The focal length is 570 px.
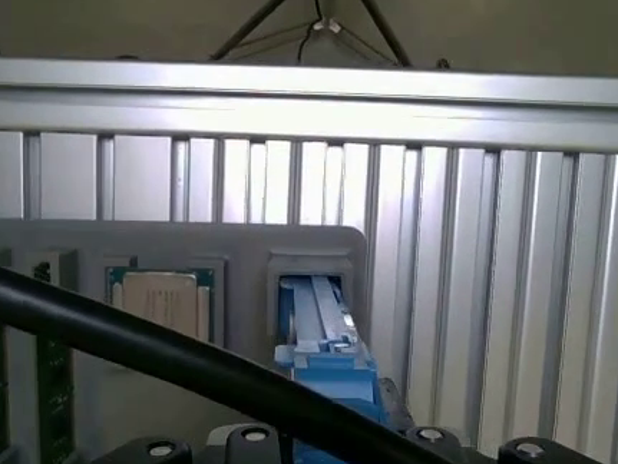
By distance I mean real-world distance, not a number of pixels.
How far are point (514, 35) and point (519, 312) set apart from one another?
1010 mm

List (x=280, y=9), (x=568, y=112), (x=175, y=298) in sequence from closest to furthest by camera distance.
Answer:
(x=175, y=298)
(x=568, y=112)
(x=280, y=9)

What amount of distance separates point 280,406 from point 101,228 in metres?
0.230

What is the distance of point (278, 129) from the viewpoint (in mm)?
292

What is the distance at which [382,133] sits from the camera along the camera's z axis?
0.293 meters

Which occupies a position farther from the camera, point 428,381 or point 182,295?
point 428,381

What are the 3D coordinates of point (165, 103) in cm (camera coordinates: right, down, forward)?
(-7.5, -6.7, 29.3)

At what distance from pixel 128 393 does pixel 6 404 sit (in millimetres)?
66

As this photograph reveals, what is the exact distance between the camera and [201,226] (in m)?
0.288

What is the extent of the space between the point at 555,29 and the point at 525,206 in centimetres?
102.5

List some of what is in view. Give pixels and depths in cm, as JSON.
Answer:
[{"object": "square processor chip", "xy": [165, 302], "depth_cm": 27.3}]

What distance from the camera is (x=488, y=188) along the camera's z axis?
297mm

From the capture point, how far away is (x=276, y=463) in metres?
0.098

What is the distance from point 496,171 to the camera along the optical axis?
297mm

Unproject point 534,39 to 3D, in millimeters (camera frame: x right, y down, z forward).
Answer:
(452, -388, 1160)

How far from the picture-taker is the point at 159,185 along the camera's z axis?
0.293 m

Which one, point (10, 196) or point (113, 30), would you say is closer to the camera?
point (10, 196)

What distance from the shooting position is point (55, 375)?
0.913 ft
